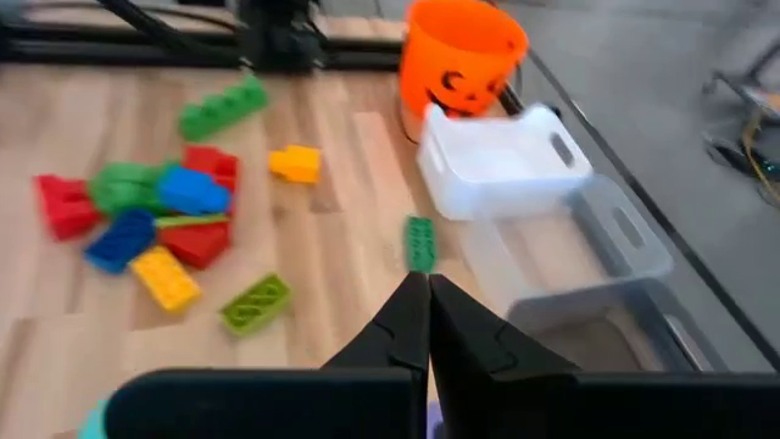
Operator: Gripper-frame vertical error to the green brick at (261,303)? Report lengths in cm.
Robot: 14.8 centimeters down
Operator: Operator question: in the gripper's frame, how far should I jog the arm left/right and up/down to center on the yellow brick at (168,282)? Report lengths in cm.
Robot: 21.6 centimeters left; 12.6 centimeters down
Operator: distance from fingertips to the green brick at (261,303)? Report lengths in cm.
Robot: roughly 30.1 centimeters
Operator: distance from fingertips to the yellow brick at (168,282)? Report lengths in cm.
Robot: roughly 33.7 centimeters
